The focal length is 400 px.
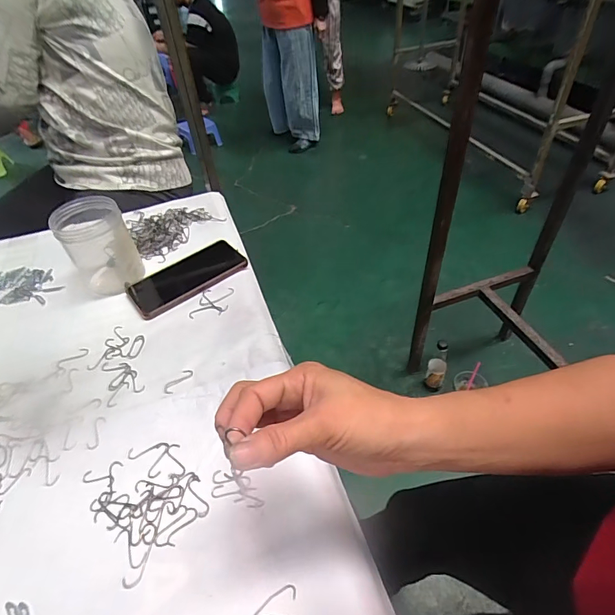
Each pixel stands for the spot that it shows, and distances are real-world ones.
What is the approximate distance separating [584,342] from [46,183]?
181.3cm

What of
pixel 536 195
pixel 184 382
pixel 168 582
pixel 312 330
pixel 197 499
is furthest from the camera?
pixel 536 195

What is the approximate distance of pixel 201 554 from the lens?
34.3 cm

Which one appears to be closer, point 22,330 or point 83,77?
point 22,330

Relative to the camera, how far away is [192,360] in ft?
1.614

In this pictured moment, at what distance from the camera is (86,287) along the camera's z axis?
0.607 metres

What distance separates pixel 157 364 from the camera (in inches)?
19.38

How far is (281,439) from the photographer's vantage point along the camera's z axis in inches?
8.74

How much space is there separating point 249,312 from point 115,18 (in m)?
0.720

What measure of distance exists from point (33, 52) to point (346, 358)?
1.221 m

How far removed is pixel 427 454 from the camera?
248 millimetres

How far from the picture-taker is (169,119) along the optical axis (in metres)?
0.932

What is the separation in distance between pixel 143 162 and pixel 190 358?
1.942 ft

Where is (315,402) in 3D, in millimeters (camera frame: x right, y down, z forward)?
(5, 57, 241)

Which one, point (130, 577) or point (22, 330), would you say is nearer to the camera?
point (130, 577)

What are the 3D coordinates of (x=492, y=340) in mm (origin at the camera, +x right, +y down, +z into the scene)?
(663, 119, 1436)

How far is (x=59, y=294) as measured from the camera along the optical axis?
60.7 cm

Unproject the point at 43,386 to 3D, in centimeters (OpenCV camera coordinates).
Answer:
(-32.0, 9.6, 48.6)

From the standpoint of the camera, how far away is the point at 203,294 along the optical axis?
1.881 ft

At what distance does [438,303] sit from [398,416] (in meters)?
0.968

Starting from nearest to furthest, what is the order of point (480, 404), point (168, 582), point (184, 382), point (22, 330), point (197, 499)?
point (480, 404) < point (168, 582) < point (197, 499) < point (184, 382) < point (22, 330)

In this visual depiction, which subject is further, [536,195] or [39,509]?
[536,195]

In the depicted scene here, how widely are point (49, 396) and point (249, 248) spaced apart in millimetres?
1494
